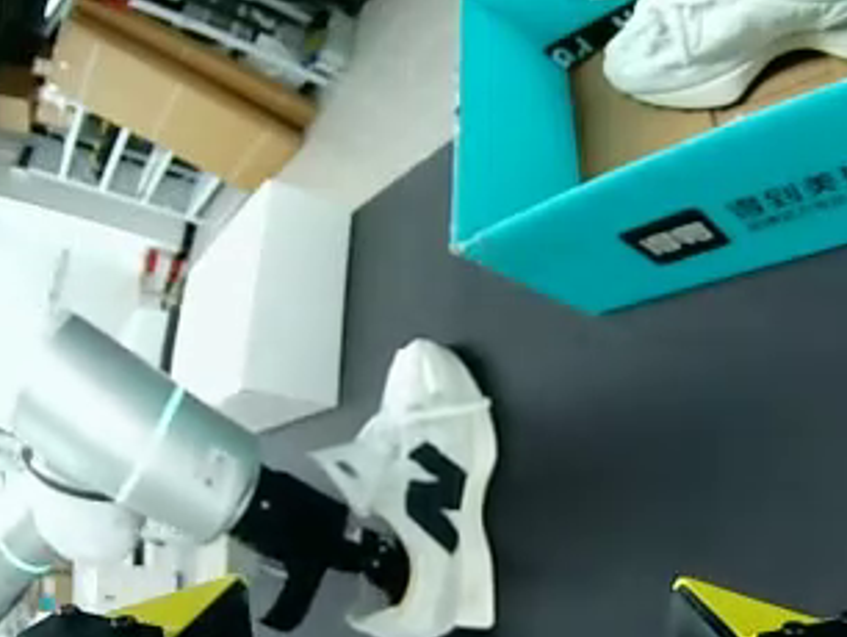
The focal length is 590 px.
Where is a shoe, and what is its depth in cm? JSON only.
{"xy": [419, 463], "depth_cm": 49.9}
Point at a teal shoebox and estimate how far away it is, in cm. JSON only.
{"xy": [776, 164], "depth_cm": 25.7}
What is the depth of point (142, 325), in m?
1.78
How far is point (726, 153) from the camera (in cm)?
25.6
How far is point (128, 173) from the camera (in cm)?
439.1
